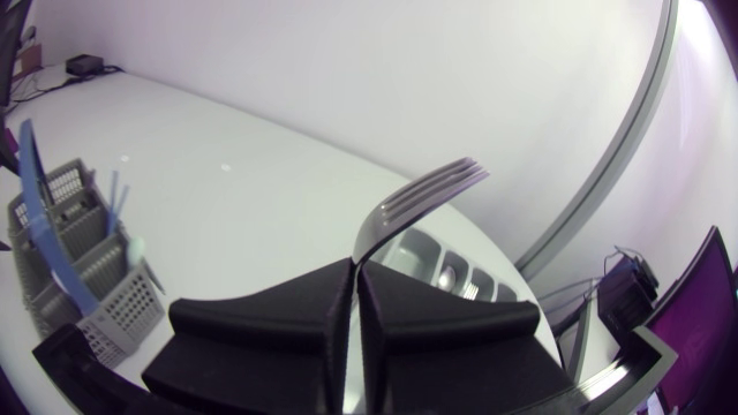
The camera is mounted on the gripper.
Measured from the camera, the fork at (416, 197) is 8.7 centimeters away.
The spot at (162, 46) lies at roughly 58.8 centimeters from the camera.
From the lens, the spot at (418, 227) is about 47.3 centimeters away.
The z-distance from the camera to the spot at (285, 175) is 53.8 centimeters.
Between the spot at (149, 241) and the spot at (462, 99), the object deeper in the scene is the spot at (462, 99).
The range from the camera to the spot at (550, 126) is 60.6 centimeters.
